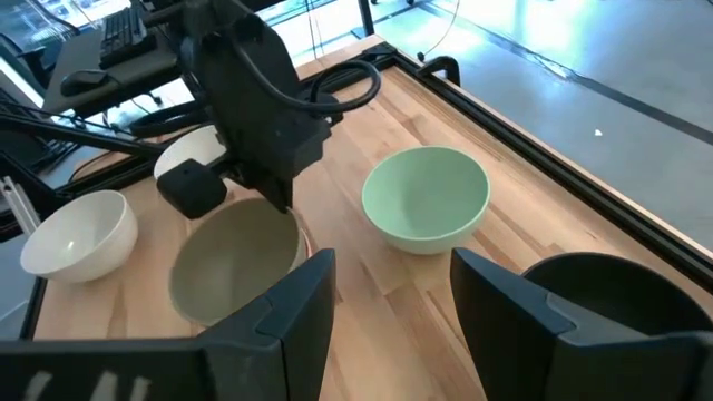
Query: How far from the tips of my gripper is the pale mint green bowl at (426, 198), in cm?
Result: 39.9
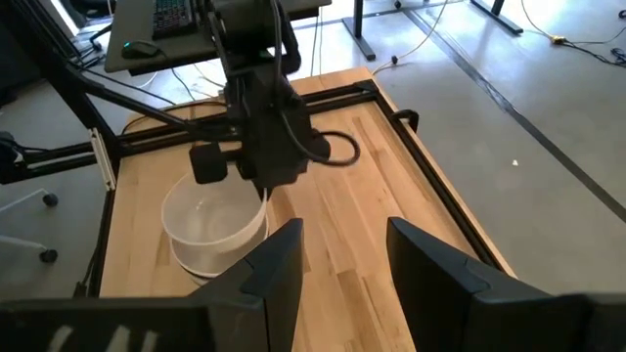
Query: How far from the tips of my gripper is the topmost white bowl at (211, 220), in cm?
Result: 44.5
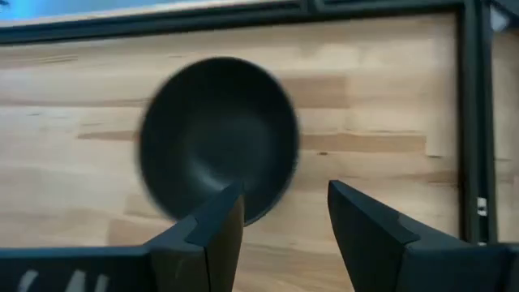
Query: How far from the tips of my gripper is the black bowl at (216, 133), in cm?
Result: 19.4
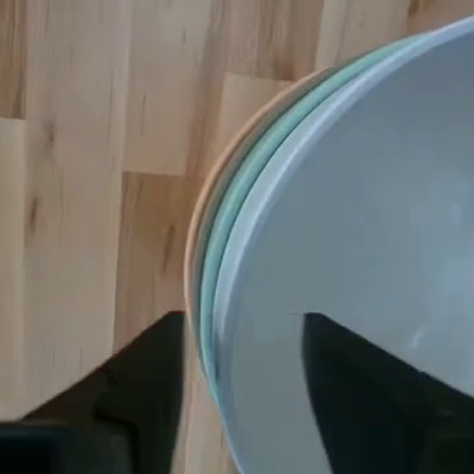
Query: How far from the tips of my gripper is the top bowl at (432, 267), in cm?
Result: 9.5
